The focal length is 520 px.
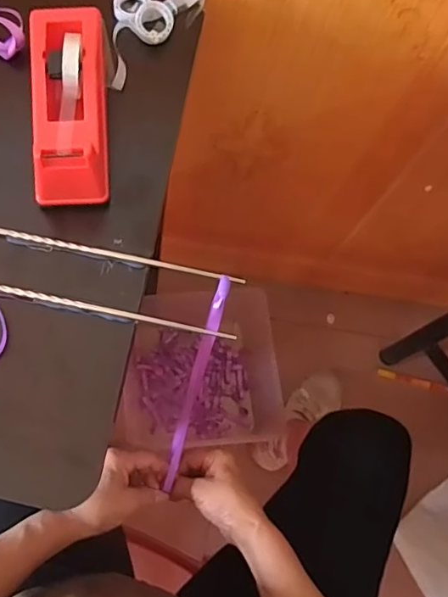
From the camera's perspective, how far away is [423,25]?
59.9 cm

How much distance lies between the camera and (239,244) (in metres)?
1.14

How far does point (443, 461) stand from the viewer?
1198 millimetres

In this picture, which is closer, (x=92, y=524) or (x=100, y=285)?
(x=100, y=285)

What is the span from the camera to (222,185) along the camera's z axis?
936 mm

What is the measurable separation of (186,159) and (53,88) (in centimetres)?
48.5

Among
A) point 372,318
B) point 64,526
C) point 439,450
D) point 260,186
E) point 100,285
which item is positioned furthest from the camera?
point 372,318

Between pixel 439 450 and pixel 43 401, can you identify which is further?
pixel 439 450

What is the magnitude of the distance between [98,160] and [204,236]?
703 mm

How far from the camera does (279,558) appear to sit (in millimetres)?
502

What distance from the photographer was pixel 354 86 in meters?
0.69

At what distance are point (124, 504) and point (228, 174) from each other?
22.75 inches

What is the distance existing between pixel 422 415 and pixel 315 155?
675mm

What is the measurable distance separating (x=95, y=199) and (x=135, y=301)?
92 mm

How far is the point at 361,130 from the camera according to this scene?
0.76 m

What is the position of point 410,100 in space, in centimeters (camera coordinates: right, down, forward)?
(21.5, -24.0, 69.4)

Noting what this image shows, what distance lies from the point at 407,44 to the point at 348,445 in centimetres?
47.4

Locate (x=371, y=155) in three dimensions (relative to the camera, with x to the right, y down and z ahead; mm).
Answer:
(200, -205, 812)

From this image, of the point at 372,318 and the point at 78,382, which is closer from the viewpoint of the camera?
the point at 78,382

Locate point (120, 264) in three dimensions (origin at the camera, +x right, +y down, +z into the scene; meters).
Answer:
(-0.089, -0.028, 0.424)

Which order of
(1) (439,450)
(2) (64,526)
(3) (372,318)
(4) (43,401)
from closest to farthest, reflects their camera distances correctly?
(4) (43,401)
(2) (64,526)
(1) (439,450)
(3) (372,318)

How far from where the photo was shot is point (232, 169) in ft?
2.89

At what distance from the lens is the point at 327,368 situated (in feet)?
3.94
